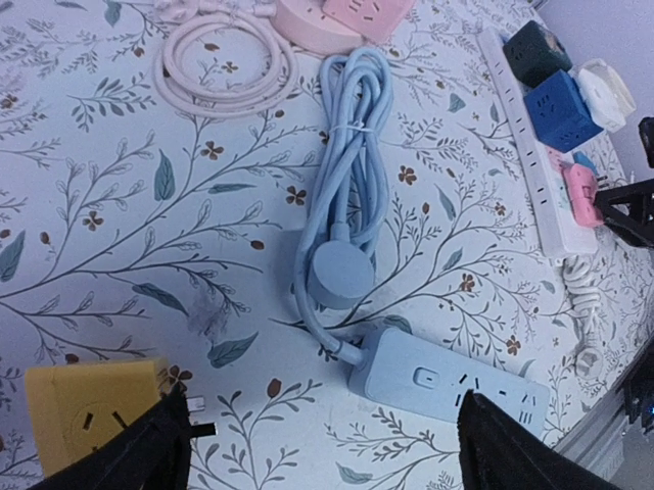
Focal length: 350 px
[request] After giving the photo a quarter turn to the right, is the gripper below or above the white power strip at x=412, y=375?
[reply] Above.
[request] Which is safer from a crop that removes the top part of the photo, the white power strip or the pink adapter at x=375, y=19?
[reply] The white power strip.
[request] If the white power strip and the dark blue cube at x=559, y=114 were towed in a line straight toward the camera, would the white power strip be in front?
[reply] Yes.
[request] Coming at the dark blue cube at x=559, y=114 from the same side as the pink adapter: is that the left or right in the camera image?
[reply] Left.
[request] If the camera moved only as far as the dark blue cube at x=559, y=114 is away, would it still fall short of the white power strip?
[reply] No.
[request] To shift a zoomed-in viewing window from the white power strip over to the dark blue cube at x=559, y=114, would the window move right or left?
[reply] Right.
